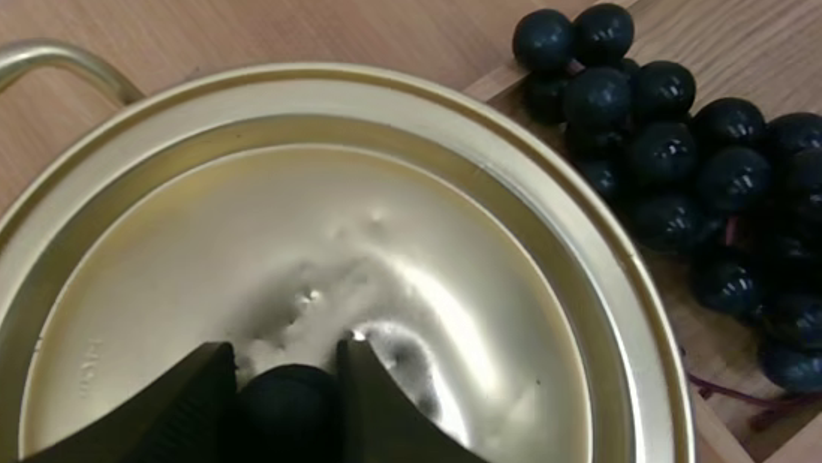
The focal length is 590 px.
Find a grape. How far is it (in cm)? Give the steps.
Position in the image: (701, 194)
Edges: (706, 207), (758, 155)
Apparent size = sqrt((758 - 706)^2 + (207 - 155)^2) = 74 px
Physical size: about 2.1 cm
Distance = focal length * physical size / apparent size = 590 * 2.1 / 74 = 16.7 cm
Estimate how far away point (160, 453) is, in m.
0.084
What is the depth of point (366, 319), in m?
0.145
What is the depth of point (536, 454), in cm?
13.7
